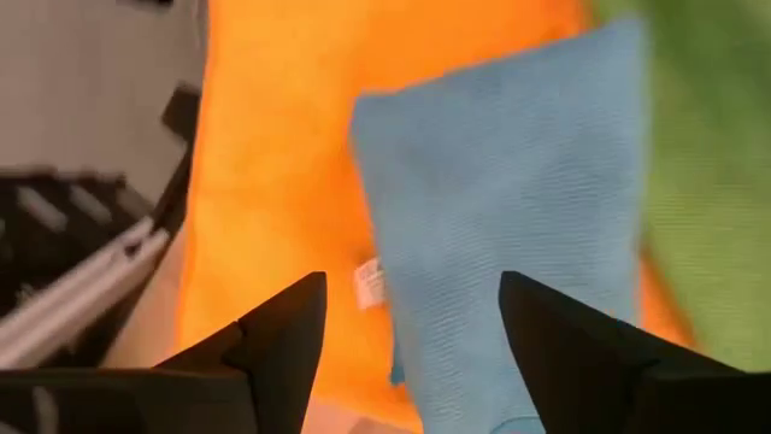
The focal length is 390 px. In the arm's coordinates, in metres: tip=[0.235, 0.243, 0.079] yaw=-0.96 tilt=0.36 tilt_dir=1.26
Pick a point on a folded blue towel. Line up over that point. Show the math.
Folded blue towel: at (506, 206)
Where the gripper would land: (433, 258)
Offset right in the picture ≈ 0.027 m
Offset up in the picture ≈ 0.020 m
Picture right, in the arm's axes = (cos(yaw), sin(yaw)) = (cos(-0.96), sin(-0.96)) = (0.574, -0.819)
Picture up, in the arm's axes = (-sin(yaw), cos(yaw)) = (0.819, 0.574)
Move = offset right × picture right + offset up × picture up = 0.027 × (0.574, -0.819) + 0.020 × (0.819, 0.574) = (0.032, -0.011) m
Target = tip + move = (0.235, 0.243) + (0.032, -0.011) = (0.267, 0.232) m
Distance to move = √(0.032² + (-0.011)²) = 0.034 m
Lined up before moving (within 0.02 m)? 0.034 ≥ 0.02, so no
